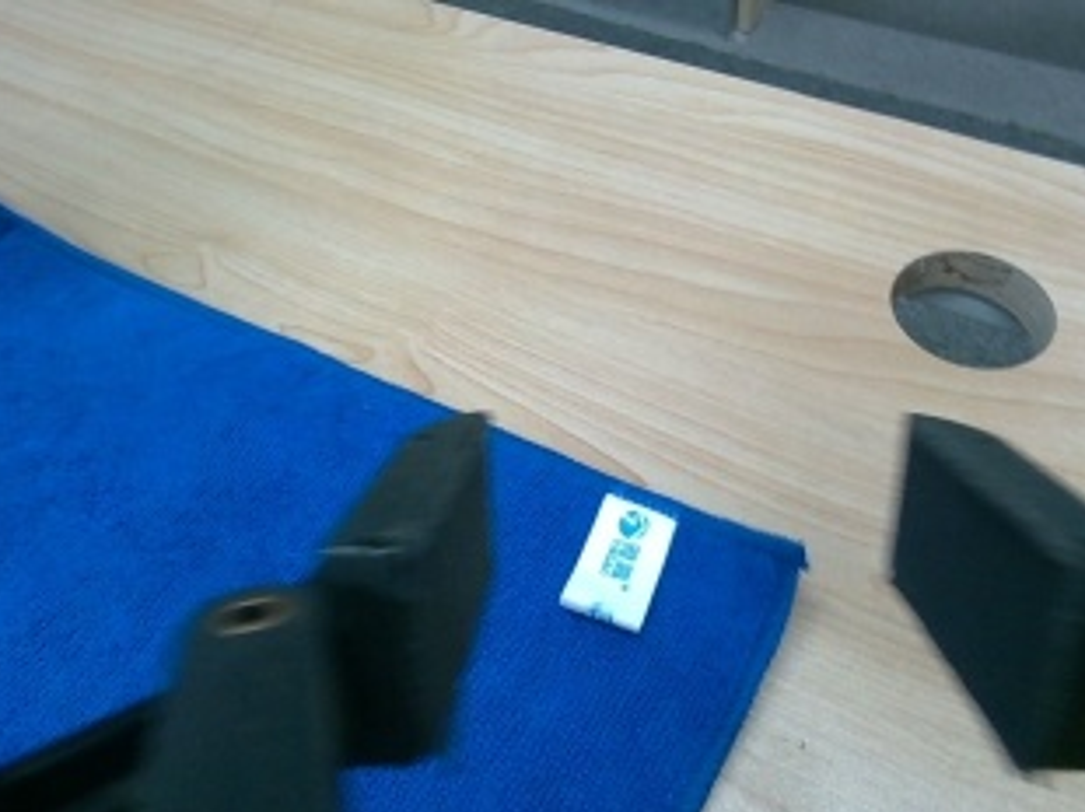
Need the small white label's length. [meters]

0.030

I'd like to know the width of the small white label. [meters]

0.019

